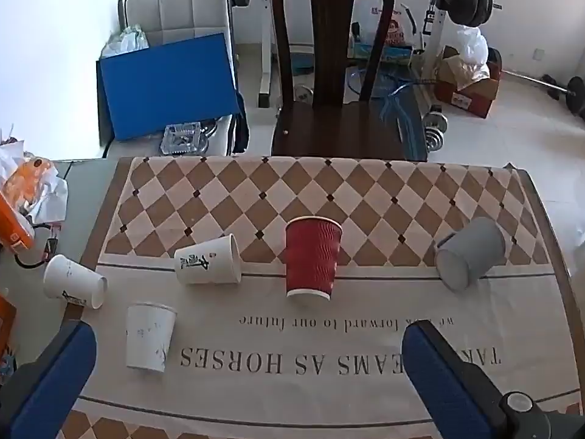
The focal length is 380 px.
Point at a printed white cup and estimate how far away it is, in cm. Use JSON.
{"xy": [209, 260], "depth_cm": 52.4}
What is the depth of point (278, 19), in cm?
113.7
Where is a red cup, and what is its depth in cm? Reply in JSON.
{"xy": [312, 262], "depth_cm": 50.5}
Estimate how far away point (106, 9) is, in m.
1.09
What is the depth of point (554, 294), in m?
0.49
